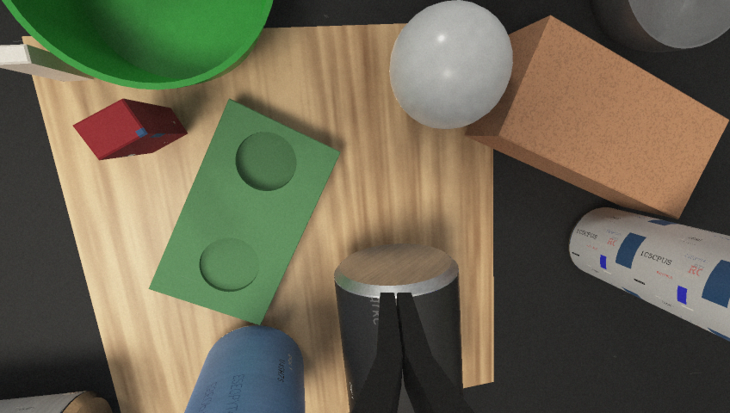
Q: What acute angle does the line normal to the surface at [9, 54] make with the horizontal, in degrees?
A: 90
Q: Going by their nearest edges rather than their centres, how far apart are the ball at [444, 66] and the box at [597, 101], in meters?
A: 0.006
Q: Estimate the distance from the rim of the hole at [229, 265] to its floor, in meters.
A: 0.003
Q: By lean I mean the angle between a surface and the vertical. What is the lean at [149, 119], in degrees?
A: 0
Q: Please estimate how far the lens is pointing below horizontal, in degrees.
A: 74
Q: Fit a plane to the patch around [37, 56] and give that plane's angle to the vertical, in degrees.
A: 0
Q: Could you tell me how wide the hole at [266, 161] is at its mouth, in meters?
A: 0.035
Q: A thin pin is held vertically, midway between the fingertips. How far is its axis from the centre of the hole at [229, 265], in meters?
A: 0.076
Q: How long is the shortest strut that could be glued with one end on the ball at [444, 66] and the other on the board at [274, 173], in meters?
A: 0.044
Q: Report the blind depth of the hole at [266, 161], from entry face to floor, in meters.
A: 0.007
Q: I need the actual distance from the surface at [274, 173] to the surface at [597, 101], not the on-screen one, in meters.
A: 0.197
